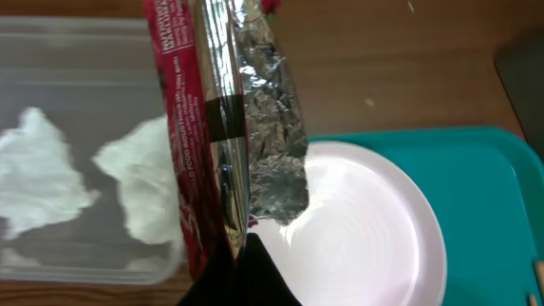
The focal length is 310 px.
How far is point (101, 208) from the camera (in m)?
0.288
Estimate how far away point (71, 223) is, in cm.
29.0
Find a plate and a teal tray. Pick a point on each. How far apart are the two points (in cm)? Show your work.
Plate: at (359, 256), depth ≈ 27.1 cm
Teal tray: at (475, 169), depth ≈ 28.9 cm
Gap across the image ≈ 13.9 cm
Depth gap = 28.9 − 27.1 = 1.8 cm
Straight-line distance = √(gap across the image² + depth gap²) = √(13.9² + 1.8²) = 14.0 cm
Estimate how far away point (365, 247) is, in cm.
27.2
